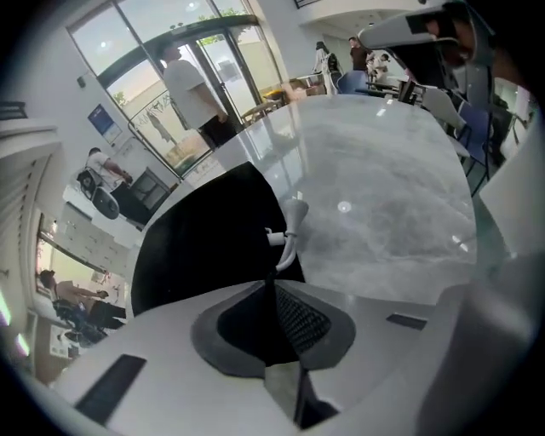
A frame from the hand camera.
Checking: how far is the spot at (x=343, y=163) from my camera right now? About 19.9 cm from the camera.
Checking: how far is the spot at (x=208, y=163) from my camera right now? About 38.5 cm from the camera.
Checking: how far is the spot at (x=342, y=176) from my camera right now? About 18.7 cm from the camera.
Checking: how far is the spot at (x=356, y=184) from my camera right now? About 17.1 cm from the camera.
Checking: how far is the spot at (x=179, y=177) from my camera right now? About 210.4 cm from the camera.
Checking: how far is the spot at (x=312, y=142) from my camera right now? About 25.9 cm from the camera.
